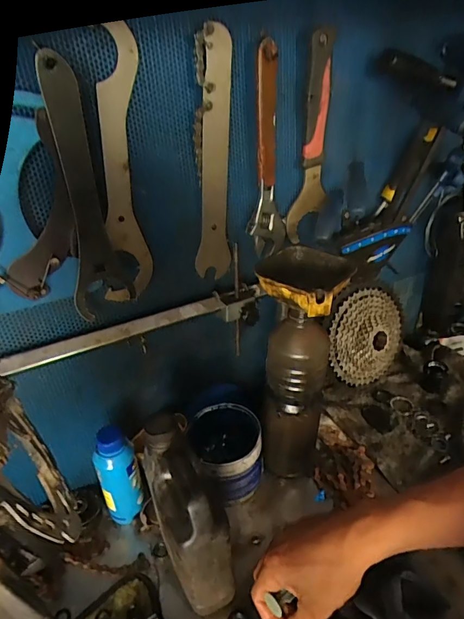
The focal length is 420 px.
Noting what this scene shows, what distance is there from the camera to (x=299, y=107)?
0.489 m

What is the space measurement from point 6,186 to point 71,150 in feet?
0.218

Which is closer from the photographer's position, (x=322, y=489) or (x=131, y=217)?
(x=131, y=217)

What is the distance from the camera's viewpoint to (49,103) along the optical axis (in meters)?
0.348

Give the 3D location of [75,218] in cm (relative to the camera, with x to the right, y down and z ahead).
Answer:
(-15.0, -8.7, 40.0)

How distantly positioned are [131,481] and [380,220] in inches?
19.29

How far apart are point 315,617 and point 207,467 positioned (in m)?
0.198

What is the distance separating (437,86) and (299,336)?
41.0 centimetres

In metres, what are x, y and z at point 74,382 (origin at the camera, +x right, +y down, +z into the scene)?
(-0.187, 0.086, 0.497)

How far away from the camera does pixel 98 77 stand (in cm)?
38.1

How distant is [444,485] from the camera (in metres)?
0.384

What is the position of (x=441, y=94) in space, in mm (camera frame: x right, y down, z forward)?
(289, -295, 575)

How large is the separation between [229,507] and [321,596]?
20.5cm

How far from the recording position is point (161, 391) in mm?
583

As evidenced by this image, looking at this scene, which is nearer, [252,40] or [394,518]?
[394,518]

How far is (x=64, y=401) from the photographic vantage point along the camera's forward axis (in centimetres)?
50.2

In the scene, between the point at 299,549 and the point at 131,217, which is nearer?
the point at 299,549

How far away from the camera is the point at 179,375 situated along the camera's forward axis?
59.1 centimetres

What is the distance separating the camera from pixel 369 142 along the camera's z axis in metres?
0.558

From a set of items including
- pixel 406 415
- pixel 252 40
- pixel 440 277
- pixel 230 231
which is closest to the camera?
pixel 252 40

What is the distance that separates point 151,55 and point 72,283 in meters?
0.236

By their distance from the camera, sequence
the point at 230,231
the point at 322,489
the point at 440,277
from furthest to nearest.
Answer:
the point at 440,277 > the point at 322,489 > the point at 230,231

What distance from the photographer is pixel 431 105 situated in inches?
22.92
